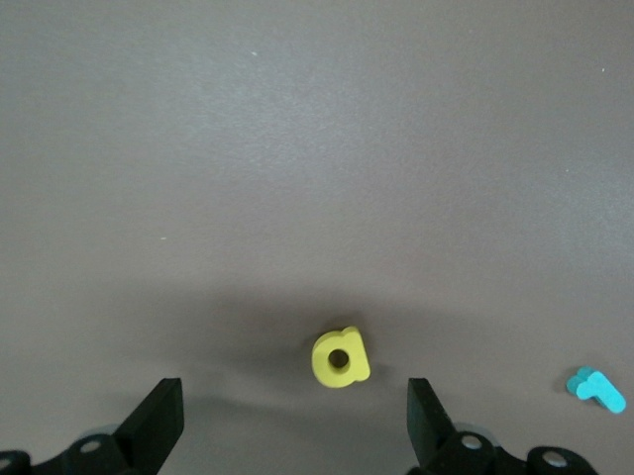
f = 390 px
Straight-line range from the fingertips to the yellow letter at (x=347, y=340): 31 mm.
